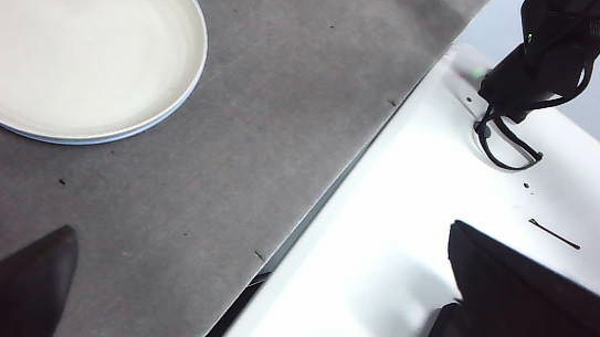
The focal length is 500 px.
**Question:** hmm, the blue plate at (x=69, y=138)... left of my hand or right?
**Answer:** Left.

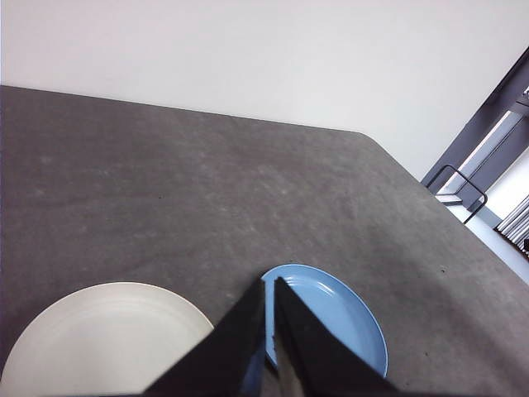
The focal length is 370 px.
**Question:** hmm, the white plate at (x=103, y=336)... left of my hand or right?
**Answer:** Left.

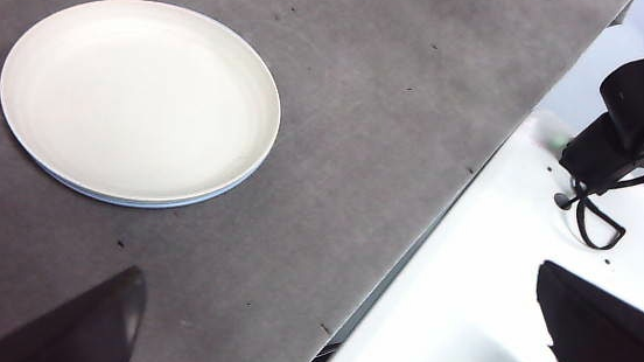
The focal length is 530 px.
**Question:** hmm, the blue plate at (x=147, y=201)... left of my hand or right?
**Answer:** Left.

